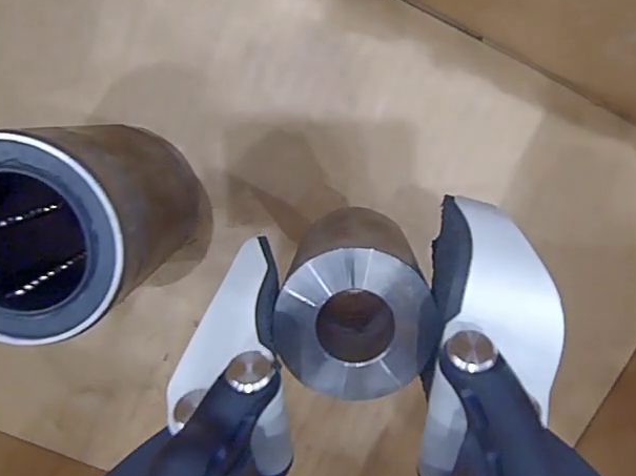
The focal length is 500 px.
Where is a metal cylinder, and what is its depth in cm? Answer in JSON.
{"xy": [33, 229], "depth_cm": 13.5}
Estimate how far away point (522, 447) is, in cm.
7.1
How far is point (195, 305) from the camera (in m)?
0.190
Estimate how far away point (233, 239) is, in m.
0.184
